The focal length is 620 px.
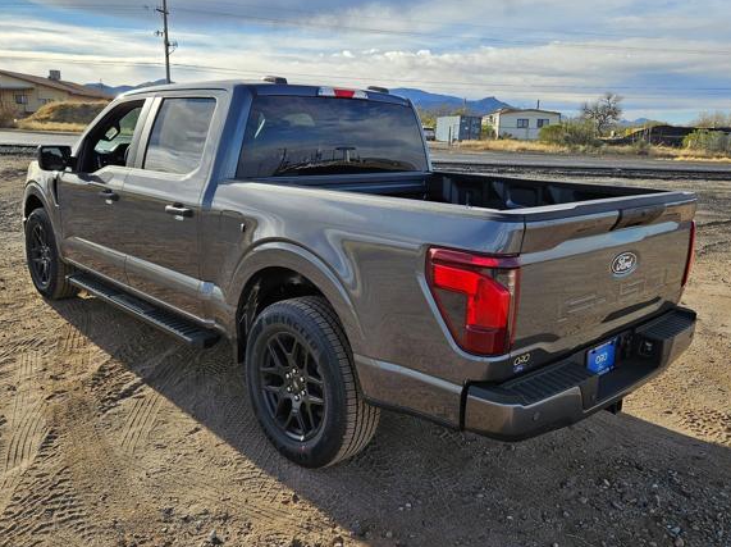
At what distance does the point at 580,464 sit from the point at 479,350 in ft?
4.44

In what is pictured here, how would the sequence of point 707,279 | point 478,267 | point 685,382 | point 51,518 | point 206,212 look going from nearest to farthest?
point 478,267, point 51,518, point 206,212, point 685,382, point 707,279

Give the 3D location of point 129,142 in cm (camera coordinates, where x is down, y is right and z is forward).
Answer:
(-98, -176, 461)

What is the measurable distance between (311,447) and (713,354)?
332 centimetres

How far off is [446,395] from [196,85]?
8.57ft

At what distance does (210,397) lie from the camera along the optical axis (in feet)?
12.8

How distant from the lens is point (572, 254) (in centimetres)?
250

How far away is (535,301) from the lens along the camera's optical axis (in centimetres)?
241

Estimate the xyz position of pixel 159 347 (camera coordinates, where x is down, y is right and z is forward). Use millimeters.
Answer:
(550, -1528, 4610)

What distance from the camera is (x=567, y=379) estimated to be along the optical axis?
2555 mm

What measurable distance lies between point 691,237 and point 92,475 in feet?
10.9

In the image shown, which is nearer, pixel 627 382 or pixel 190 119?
pixel 627 382

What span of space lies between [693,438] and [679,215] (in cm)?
133

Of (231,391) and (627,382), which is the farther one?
(231,391)

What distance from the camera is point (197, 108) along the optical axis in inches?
150

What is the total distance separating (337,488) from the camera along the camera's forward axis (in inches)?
120

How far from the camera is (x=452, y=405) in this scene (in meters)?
2.46

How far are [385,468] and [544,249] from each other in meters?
1.50

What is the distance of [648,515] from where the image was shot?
113 inches

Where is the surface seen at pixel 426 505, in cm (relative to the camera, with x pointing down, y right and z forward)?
(109, 29, 294)

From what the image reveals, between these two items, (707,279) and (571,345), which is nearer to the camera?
(571,345)

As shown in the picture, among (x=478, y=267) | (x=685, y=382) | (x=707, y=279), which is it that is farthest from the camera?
(x=707, y=279)

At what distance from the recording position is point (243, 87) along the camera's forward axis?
3.58 m
